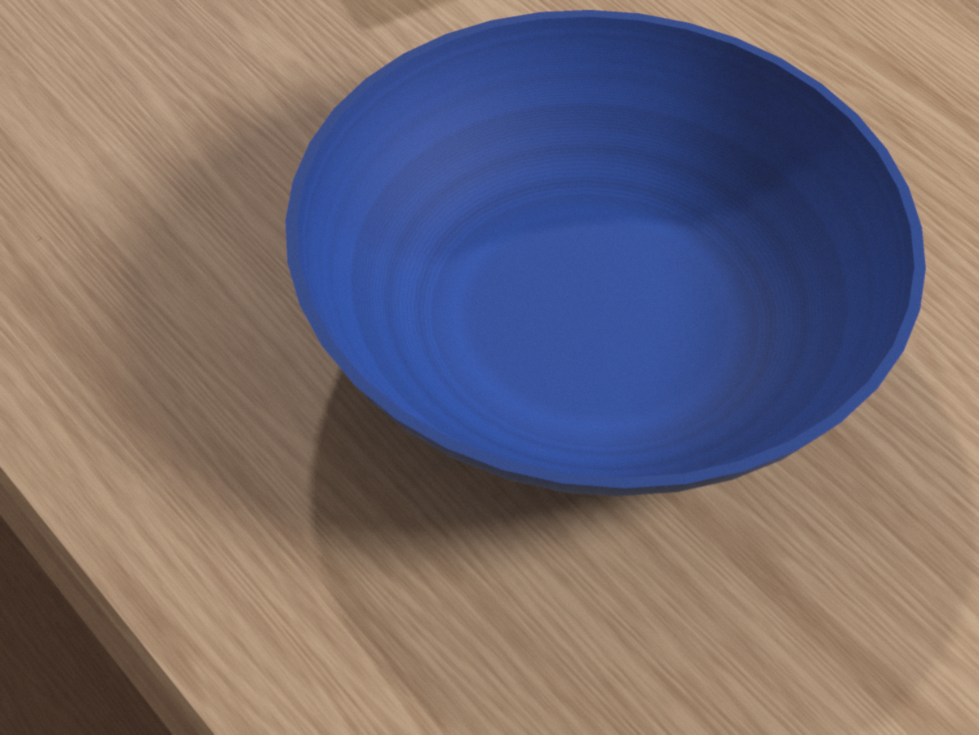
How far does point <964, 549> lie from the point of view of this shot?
~0.478 metres
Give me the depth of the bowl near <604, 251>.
~0.532 metres
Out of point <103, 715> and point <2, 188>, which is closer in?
point <2, 188>
